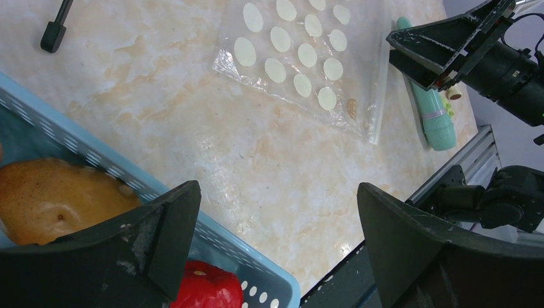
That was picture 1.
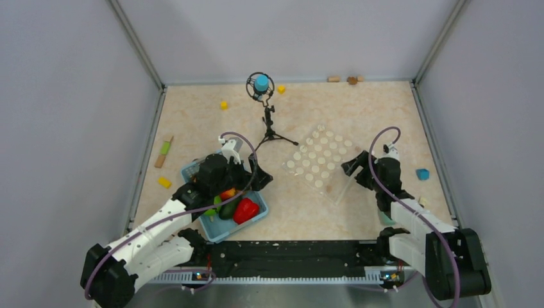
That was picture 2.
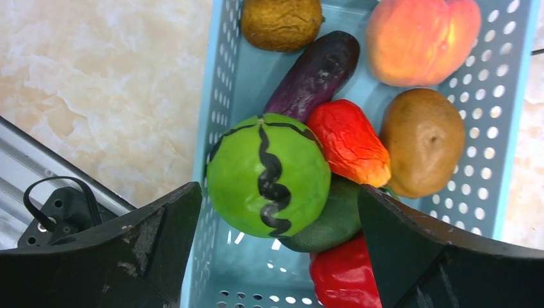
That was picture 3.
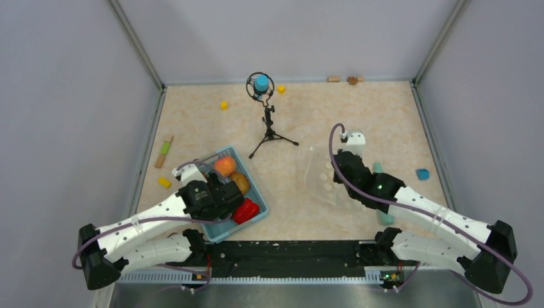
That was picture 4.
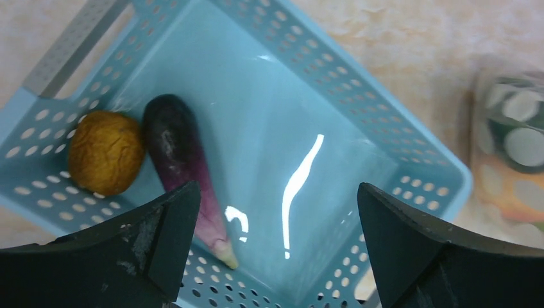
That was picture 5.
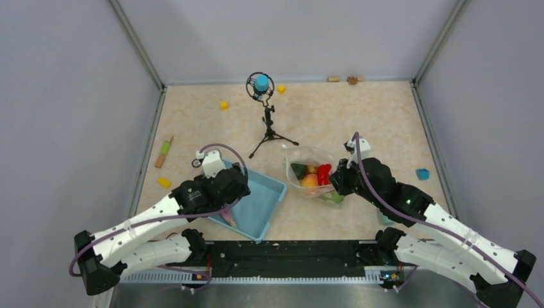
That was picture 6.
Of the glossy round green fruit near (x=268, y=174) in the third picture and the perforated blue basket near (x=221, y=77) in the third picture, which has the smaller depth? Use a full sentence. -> Of the glossy round green fruit near (x=268, y=174) in the third picture and the perforated blue basket near (x=221, y=77) in the third picture, the one in front from the camera's view is the glossy round green fruit.
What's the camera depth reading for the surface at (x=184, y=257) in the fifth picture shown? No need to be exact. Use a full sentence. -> The surface at (x=184, y=257) in the fifth picture shown has a depth from the camera of 125 millimeters.
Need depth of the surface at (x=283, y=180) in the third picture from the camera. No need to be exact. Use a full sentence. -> The surface at (x=283, y=180) in the third picture has a depth from the camera of 151 millimeters.
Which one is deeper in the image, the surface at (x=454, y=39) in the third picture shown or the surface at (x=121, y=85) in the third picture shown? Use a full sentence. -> From the camera's viewpoint, the farther of the surface at (x=121, y=85) in the third picture shown and the surface at (x=454, y=39) in the third picture shown is the surface at (x=121, y=85) in the third picture shown.
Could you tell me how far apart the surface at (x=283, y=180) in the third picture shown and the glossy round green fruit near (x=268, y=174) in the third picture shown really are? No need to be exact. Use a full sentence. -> A straight line from the surface at (x=283, y=180) in the third picture shown to the glossy round green fruit near (x=268, y=174) in the third picture shown would be 9 millimeters long.
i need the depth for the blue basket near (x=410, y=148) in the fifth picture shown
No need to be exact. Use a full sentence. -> The blue basket near (x=410, y=148) in the fifth picture shown sits 245 millimeters from the camera.
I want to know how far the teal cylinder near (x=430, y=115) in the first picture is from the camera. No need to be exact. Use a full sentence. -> The image puts the teal cylinder near (x=430, y=115) in the first picture at a depth of 470 millimeters.
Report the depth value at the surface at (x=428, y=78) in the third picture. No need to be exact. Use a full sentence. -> From the look of it, the surface at (x=428, y=78) in the third picture is 205 millimeters from the camera.
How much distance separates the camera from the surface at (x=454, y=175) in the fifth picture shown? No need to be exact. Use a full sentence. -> The surface at (x=454, y=175) in the fifth picture shown sits 230 millimeters from the camera.
